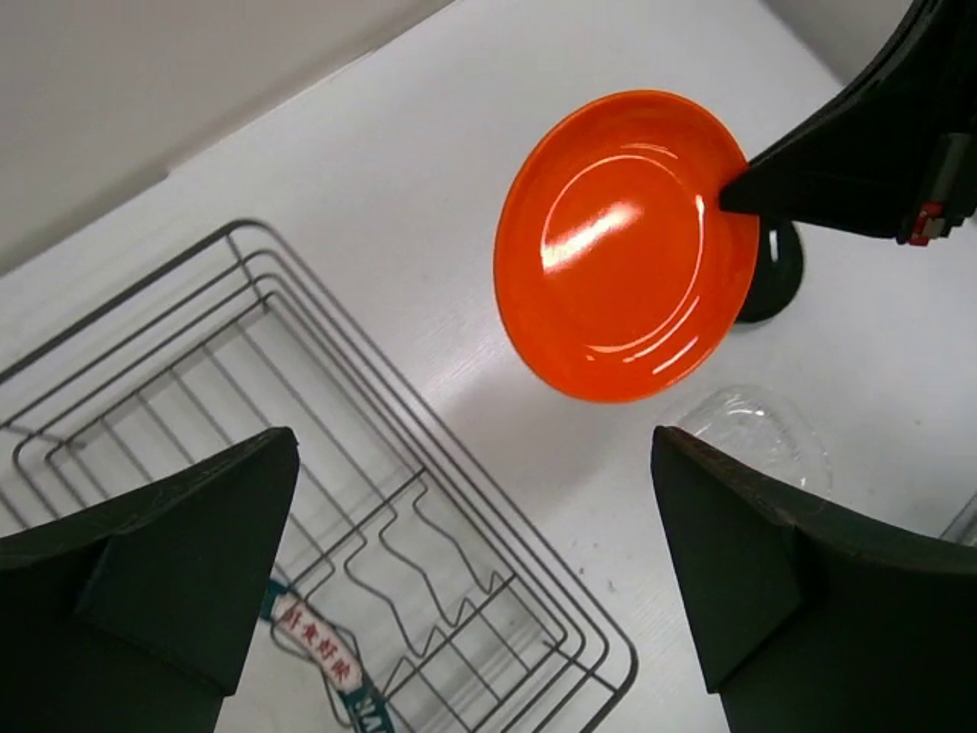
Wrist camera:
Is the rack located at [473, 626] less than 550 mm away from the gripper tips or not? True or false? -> true
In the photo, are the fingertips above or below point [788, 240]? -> below
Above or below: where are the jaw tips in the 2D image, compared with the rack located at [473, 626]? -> above
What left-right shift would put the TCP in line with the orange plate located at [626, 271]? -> right 76 mm
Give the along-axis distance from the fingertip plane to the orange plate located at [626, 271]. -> ~156 mm
